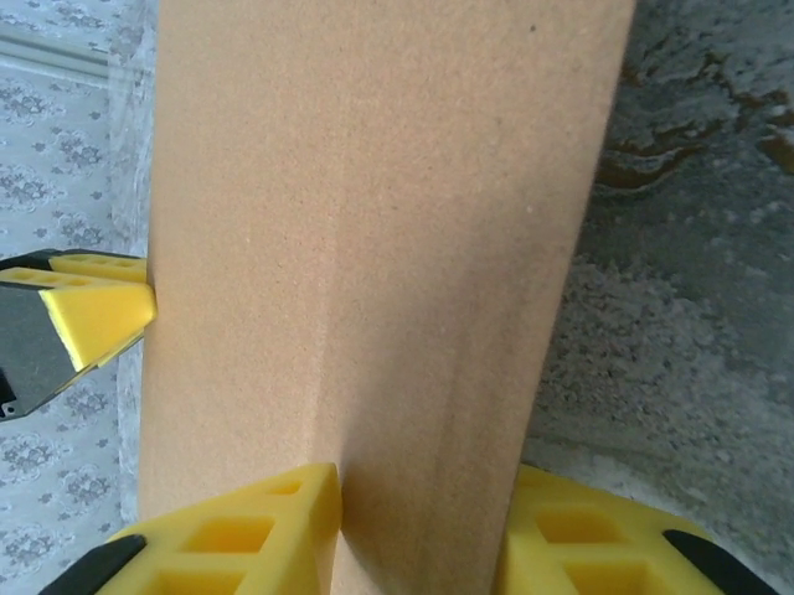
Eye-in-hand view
What's the spacing between the jaw tips and the plain cardboard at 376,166 (meters)? A rough figure will do.
=> 0.06
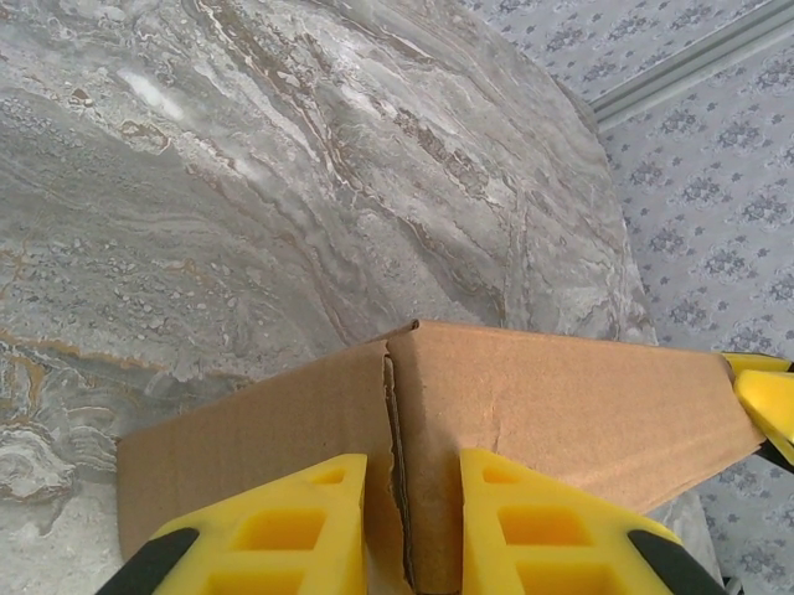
What's the spacing between the jaw tips and the plain cardboard at 633,424 (meters)? A rough figure will do.
=> 0.10
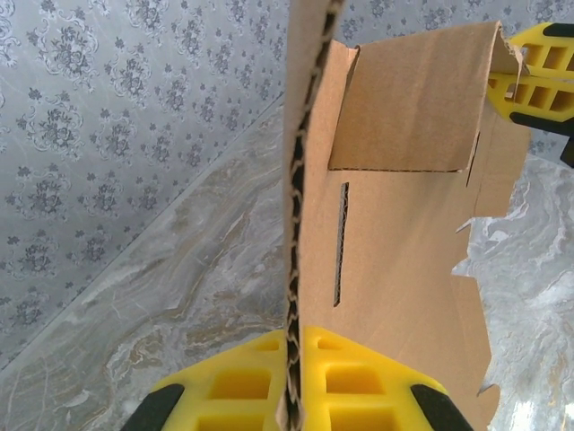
What's the spacing between the jaw tips and the cardboard at 399,153 (meters)? A rough figure will do.
=> 0.07
